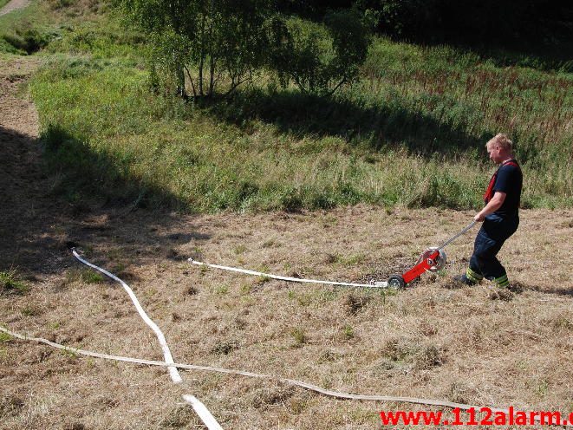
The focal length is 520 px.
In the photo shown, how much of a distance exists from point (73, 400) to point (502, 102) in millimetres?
16987

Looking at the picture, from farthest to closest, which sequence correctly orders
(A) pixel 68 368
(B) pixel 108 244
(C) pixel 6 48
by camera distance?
1. (C) pixel 6 48
2. (B) pixel 108 244
3. (A) pixel 68 368

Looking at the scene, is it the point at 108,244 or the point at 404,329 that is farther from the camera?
the point at 108,244

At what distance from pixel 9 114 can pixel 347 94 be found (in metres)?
10.4

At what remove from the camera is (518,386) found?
13.3 feet

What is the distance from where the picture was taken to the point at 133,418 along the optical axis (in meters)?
4.04

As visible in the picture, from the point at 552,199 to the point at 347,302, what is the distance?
22.0 feet

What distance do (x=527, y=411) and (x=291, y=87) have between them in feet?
52.0

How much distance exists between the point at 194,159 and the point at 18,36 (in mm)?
17537

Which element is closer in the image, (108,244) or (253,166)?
(108,244)

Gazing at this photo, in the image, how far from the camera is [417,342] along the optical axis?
4812mm

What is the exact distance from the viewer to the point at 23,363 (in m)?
5.08

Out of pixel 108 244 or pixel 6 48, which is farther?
pixel 6 48

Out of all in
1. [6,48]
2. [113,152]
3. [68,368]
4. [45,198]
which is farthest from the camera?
[6,48]

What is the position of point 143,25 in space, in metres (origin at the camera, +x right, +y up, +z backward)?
(-4.54, 6.01, -16.50)

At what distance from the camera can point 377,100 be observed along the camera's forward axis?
677 inches

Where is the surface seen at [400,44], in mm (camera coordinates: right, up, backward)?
(5645, 8471, -26025)

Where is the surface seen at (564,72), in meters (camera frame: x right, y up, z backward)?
(13.08, 6.70, -24.71)

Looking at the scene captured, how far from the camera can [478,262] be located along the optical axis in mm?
5763

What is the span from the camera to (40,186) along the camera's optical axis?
1043 cm

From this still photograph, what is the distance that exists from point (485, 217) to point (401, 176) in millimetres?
5416

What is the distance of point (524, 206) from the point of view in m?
10.2

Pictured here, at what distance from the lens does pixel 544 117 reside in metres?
16.0
